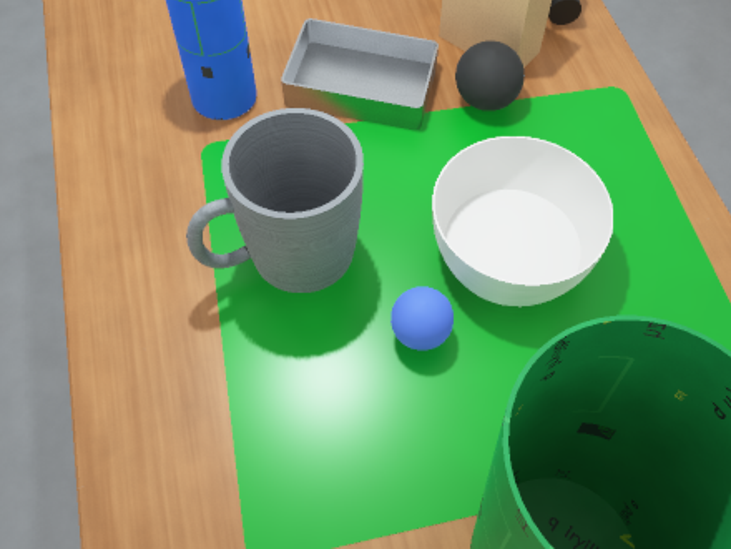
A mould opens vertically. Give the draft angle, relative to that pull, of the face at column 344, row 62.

90°.

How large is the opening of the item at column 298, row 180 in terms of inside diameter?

8.0 centimetres.

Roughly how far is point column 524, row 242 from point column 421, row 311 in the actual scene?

12.1 centimetres.

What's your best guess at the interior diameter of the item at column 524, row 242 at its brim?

12.5 centimetres.

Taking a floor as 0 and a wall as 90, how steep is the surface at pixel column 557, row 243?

0°.

